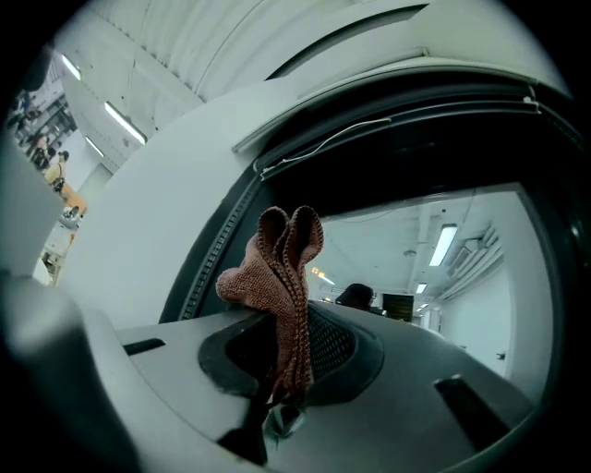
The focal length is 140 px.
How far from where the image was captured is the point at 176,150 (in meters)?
0.239

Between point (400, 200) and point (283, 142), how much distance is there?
1.153 feet

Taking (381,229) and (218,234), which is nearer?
(218,234)

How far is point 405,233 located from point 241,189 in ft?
7.744

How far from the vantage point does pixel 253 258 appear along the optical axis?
0.306ft

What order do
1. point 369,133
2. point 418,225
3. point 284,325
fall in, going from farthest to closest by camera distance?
1. point 418,225
2. point 369,133
3. point 284,325

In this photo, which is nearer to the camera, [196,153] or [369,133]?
[369,133]

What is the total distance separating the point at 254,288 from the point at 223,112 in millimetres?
520

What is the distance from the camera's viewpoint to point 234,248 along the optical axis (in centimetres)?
31.1

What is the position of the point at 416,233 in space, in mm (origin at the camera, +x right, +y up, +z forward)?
(1756, 4, 1647)

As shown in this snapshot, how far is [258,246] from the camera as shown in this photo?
10.4 cm

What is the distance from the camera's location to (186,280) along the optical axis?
0.247 metres

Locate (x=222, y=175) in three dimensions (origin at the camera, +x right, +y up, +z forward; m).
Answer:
(-0.199, 0.156, 0.337)

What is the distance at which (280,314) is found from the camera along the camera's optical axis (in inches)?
3.28

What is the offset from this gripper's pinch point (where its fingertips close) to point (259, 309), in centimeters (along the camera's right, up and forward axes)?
(-1.6, 0.6, -2.7)

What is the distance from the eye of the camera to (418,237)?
1.591 meters

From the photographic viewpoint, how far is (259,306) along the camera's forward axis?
3.15 inches

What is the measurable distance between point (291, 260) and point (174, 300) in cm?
30.9

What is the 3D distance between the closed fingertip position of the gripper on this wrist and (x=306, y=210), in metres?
0.073

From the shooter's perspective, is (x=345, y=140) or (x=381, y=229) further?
(x=381, y=229)

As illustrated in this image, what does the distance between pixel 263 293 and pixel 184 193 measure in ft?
1.063

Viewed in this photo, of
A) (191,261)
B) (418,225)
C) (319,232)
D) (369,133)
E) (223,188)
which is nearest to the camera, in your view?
(319,232)

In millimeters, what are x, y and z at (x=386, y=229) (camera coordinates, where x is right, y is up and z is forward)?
(1404, 62, 1936)

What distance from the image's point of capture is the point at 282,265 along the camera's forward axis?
0.094 m

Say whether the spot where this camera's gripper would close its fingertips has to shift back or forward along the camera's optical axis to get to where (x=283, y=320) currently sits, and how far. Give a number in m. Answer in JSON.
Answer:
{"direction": "back", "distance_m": 0.022}

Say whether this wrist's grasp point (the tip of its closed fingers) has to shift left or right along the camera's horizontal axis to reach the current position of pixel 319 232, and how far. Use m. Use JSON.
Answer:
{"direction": "right", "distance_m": 0.026}

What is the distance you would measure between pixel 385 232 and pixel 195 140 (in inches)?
95.13
